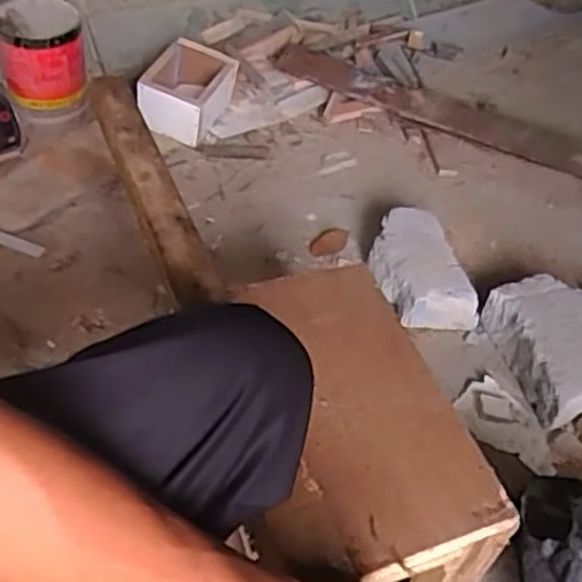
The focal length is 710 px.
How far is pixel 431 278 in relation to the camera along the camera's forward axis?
3.347ft

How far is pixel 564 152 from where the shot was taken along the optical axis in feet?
4.561

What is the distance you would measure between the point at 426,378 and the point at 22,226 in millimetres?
693

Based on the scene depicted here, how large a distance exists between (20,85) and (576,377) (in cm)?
107.4

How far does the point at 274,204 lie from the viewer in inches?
47.87

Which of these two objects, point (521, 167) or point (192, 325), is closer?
point (192, 325)

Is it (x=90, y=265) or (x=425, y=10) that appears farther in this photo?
(x=425, y=10)

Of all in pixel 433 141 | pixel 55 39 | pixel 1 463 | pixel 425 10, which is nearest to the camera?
pixel 1 463

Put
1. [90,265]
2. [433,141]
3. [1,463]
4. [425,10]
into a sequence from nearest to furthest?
1. [1,463]
2. [90,265]
3. [433,141]
4. [425,10]

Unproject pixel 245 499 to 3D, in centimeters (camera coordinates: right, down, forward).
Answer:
(-2.9, 13.5, 48.7)

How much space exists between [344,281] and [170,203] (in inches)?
8.51

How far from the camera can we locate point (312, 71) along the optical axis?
1470 mm

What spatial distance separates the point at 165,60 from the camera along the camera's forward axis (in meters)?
1.321

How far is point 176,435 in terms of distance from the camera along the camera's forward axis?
1.531 feet

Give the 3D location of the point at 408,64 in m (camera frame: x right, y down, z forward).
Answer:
(0.276, -0.533, 1.609)

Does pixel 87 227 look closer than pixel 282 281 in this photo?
No

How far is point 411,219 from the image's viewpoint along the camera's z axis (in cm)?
111.1

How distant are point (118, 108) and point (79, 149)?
35.7cm

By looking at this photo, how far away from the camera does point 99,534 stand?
380 mm

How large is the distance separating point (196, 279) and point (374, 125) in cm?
78.1

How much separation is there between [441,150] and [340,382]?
0.821 m

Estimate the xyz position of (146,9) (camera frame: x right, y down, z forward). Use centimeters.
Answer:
(-29.7, -57.6, 140.6)

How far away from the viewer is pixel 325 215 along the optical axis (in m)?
1.209
